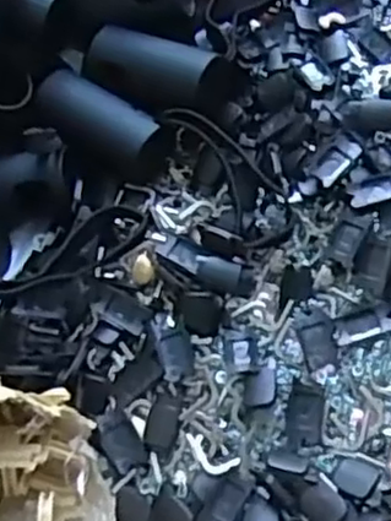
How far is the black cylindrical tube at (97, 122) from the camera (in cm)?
37.1
